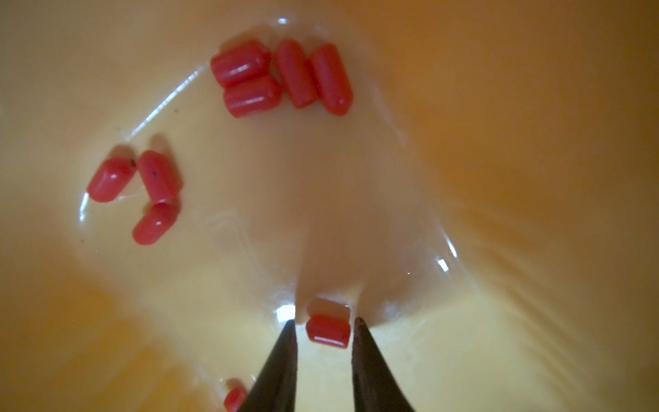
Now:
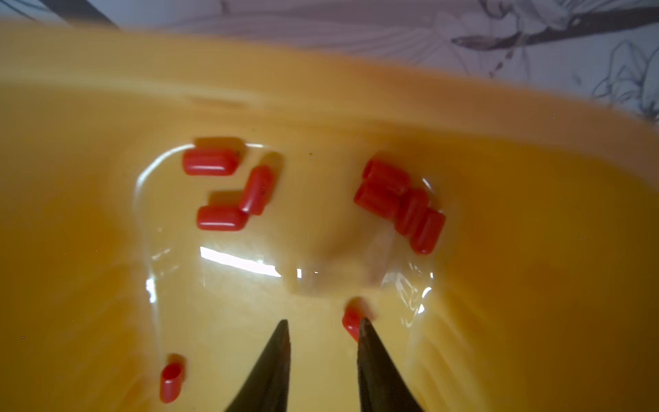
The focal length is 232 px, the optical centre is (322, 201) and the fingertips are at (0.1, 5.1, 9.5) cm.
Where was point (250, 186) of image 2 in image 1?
[143, 174]
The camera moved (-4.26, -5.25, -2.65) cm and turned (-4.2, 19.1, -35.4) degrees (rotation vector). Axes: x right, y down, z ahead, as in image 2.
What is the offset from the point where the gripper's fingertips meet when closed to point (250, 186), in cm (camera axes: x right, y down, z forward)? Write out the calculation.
Same point in image 1: (143, 174)
Lens distortion: small
Corrected for the turn = (143, 174) rotated by (4.2, -19.1, 35.4) degrees = (53, -29)
Parallax in y = -29 − 186 = -215 px
Pixels from centre = -29 − 201 = -230 px
Depth = (focal length × move down − pixels from centre × move ahead) / parallax = (232 × (-5.25) − (-230) × (-2.65)) / (-215) = (-1218 − 609.5) / (-215) = -1827.5 / (-215) = 8.5 cm
Right of the camera = (x − centre x) × depth / focal length = (250 − 322) × 8.5 / 232 = -2.6 cm
Down from the camera = (y − centre y) × depth / focal length = (186 − 201) × 8.5 / 232 = -0.5 cm
From the fingertips = (right, down, depth) − fingertips = (-2.6, -0.5, 8.5) − (0.1, 5.1, 9.5) = (-2.7, -5.6, -1.0) cm
Between the fingers? no
